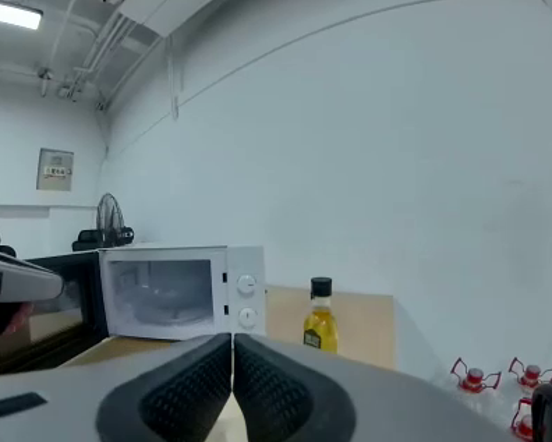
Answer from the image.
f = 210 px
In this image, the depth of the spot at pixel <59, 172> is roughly 176.7 centimetres.
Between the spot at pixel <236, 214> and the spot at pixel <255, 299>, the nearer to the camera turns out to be the spot at pixel <255, 299>.
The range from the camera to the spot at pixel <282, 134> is 109.8 centimetres.
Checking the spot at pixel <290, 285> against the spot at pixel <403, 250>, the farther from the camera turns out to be the spot at pixel <290, 285>.
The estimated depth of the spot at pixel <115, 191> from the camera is 210.3 centimetres.
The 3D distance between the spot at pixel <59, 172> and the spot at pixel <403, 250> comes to 342.8 centimetres.
